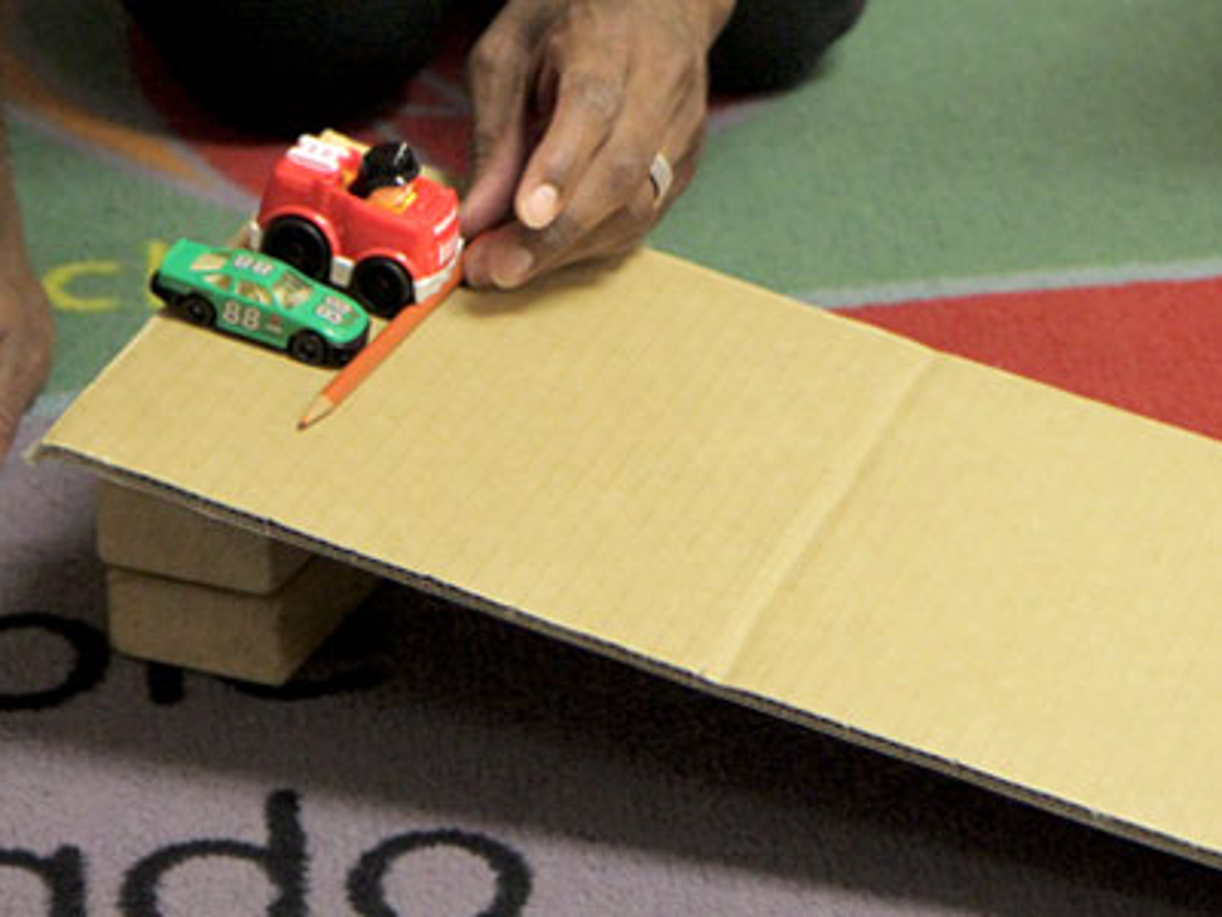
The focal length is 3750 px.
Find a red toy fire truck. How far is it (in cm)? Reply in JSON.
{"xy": [362, 221], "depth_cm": 135.0}
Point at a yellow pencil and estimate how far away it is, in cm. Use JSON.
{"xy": [374, 356], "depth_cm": 133.8}
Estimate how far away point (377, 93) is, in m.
1.73
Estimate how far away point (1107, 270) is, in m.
1.63
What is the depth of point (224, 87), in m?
1.71
